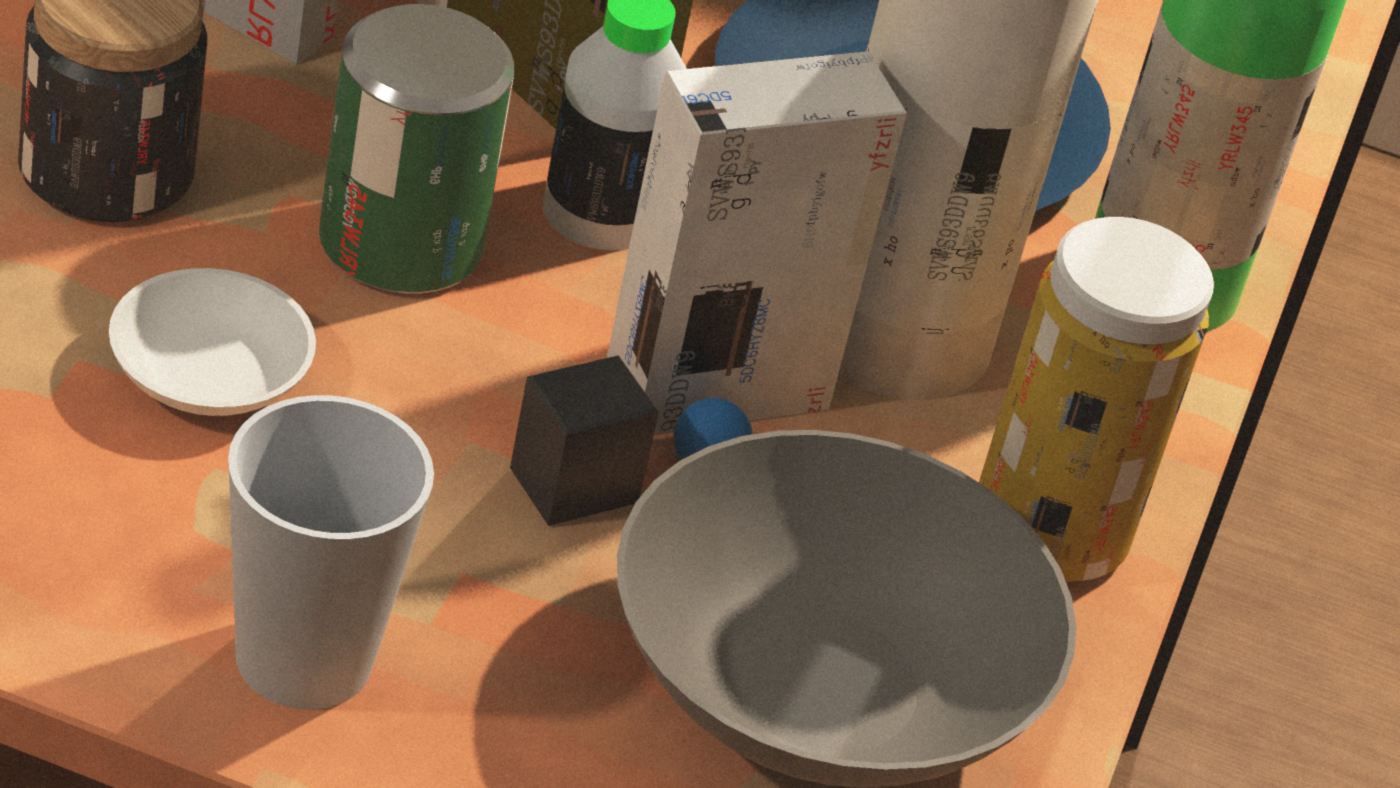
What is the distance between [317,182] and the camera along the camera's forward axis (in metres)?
1.671

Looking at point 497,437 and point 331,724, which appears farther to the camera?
point 497,437

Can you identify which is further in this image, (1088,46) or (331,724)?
(1088,46)

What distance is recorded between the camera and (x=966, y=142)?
1.532m

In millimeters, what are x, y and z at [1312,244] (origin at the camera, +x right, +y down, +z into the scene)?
(354, -86, 2127)

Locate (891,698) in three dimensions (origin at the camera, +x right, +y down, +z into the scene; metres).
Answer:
(0.077, 0.123, 1.489)

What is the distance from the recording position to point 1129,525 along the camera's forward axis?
154.6 cm

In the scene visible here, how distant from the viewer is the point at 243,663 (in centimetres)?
143.6

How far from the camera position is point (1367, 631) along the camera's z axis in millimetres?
2536

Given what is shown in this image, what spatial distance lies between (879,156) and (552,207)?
0.688ft

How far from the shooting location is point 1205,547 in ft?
7.520

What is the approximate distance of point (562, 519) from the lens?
5.031 feet

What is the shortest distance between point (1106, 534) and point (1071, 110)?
12.43 inches

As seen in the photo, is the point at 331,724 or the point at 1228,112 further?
the point at 1228,112

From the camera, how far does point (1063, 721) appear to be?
1.501m

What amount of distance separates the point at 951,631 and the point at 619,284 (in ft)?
0.814

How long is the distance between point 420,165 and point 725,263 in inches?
5.65
